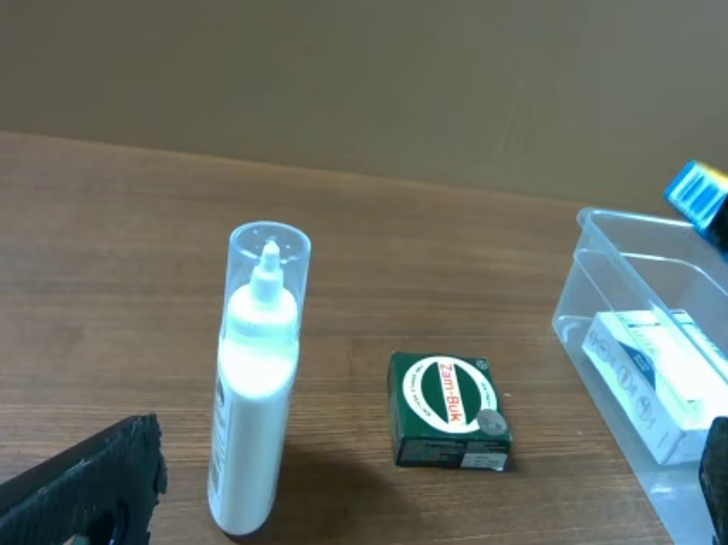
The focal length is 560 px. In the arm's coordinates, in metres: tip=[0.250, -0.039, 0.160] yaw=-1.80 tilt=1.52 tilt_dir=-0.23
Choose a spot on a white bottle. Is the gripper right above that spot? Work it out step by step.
White bottle: at (259, 328)
Where the gripper would land: below the picture
Offset right in the picture ≈ -0.055 m
Offset up in the picture ≈ 0.096 m
Picture right, in the arm's axes = (cos(yaw), sin(yaw)) = (cos(-1.80), sin(-1.80)) = (-0.227, -0.974)
Picture up, in the arm's axes = (-sin(yaw), cos(yaw)) = (0.974, -0.227)
Move = offset right × picture right + offset up × picture up = -0.055 × (-0.227, -0.974) + 0.096 × (0.974, -0.227) = (0.106, 0.032) m
New position = tip + move = (0.250, -0.039) + (0.106, 0.032) = (0.356, -0.007) m
Length of the move = √(0.106² + 0.032²) = 0.111 m
Lined up (within 0.02 m)? 0.111 ≥ 0.02, so no
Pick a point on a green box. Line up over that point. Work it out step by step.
Green box: at (452, 433)
Where the gripper would land: below the picture
Offset right in the picture ≈ 0.035 m
Offset up in the picture ≈ 0.147 m
Picture right, in the arm's axes = (cos(yaw), sin(yaw)) = (cos(-1.80), sin(-1.80)) = (-0.227, -0.974)
Picture up, in the arm's axes = (-sin(yaw), cos(yaw)) = (0.974, -0.227)
Move = offset right × picture right + offset up × picture up = 0.035 × (-0.227, -0.974) + 0.147 × (0.974, -0.227) = (0.135, -0.067) m
New position = tip + move = (0.250, -0.039) + (0.135, -0.067) = (0.385, -0.106) m
Length of the move = √(0.135² + (-0.067)²) = 0.151 m
Lined up to begin with (within 0.02 m)? 0.151 ≥ 0.02, so no
